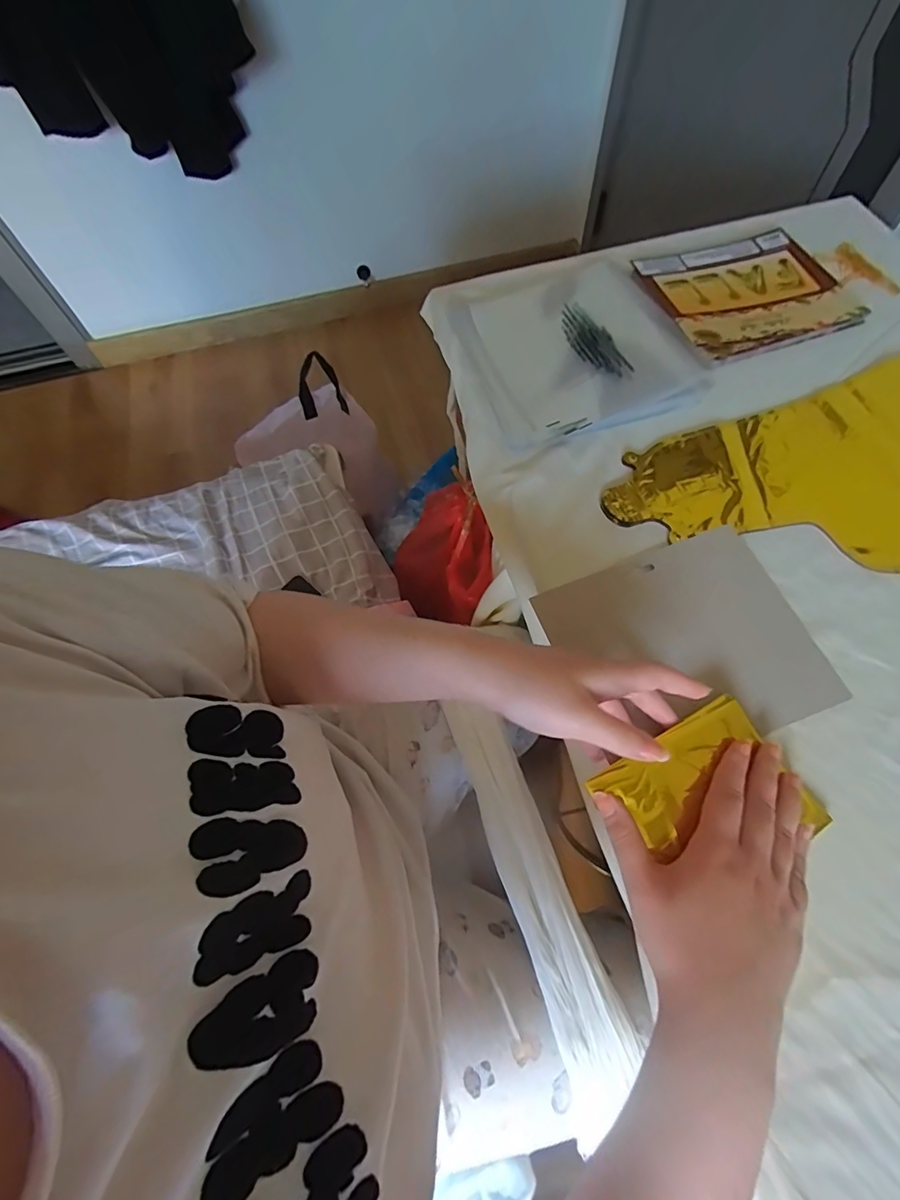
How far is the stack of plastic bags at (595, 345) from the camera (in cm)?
52.1
